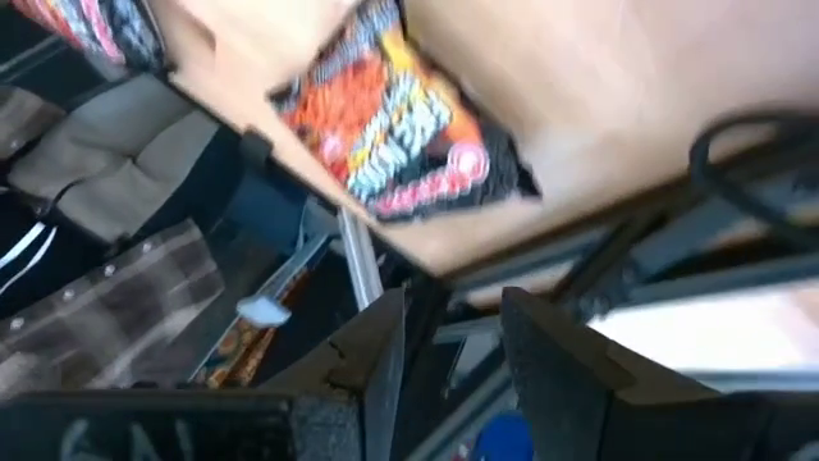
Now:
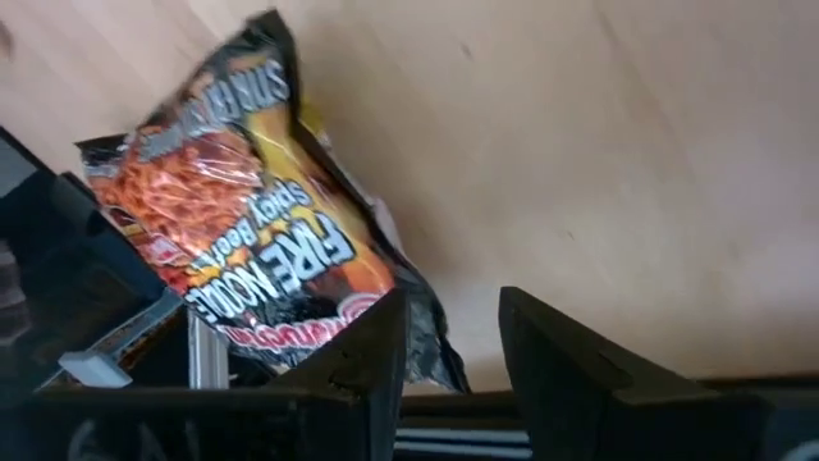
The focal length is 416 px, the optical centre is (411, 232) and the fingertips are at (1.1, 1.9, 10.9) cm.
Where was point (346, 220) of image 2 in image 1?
[443, 89]
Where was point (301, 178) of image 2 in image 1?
[416, 68]
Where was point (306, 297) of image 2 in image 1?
[425, 157]
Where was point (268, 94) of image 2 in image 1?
[390, 18]
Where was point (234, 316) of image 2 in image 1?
[380, 186]
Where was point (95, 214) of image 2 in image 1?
[268, 157]
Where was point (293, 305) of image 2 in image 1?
[418, 163]
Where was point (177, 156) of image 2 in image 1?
[339, 75]
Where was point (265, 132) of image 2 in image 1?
[391, 43]
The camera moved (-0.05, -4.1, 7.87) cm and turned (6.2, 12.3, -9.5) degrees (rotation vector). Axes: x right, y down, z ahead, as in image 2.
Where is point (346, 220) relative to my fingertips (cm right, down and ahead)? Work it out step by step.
Match in image 1: (443, 89)
Lens distortion: small
Without the rotation = (443, 89) rotated by (-6.2, -12.3, 9.5) degrees = (373, 137)
Disparity in y = 137 − 220 = -83 px
Pixels from centre = 137 − 232 = -95 px
Depth = (focal length × move down − pixels from centre × move ahead) ÷ disparity = (416 × (-4.1) − (-95) × 7.87) ÷ (-83) = (-1705.6 − (-747.65)) ÷ (-83) = -957.95 ÷ (-83) = 11.5 cm
Right of the camera = (x − centre x) × depth ÷ focal length = (346 − 411) × 11.5 ÷ 416 = -1.8 cm
Down from the camera = (y − centre y) × depth ÷ focal length = (220 − 232) × 11.5 ÷ 416 = -0.3 cm
Offset = (right, down, depth) − fingertips = (-1.8, -0.3, 11.5) − (1.1, 1.9, 10.9) = (-2.9, -2.2, 0.6) cm
Between the fingers? maybe
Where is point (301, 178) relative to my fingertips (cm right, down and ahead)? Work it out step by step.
Match in image 1: (416, 68)
Lens distortion: small
Without the rotation = (416, 68) rotated by (-6.2, -12.3, 9.5) degrees = (350, 112)
Disparity in y = 112 − 178 = -66 px
Pixels from centre = 112 − 232 = -120 px
Depth = (focal length × move down − pixels from centre × move ahead) ÷ disparity = (416 × (-4.1) − (-120) × 7.87) ÷ (-66) = (-1705.6 − (-944.4)) ÷ (-66) = -761.2 ÷ (-66) = 11.5 cm
Right of the camera = (x − centre x) × depth ÷ focal length = (301 − 411) × 11.5 ÷ 416 = -3.0 cm
Down from the camera = (y − centre y) × depth ÷ focal length = (178 − 232) × 11.5 ÷ 416 = -1.5 cm
Offset = (right, down, depth) − fingertips = (-3.0, -1.5, 11.5) − (1.1, 1.9, 10.9) = (-4.1, -3.4, 0.6) cm
Between the fingers? no
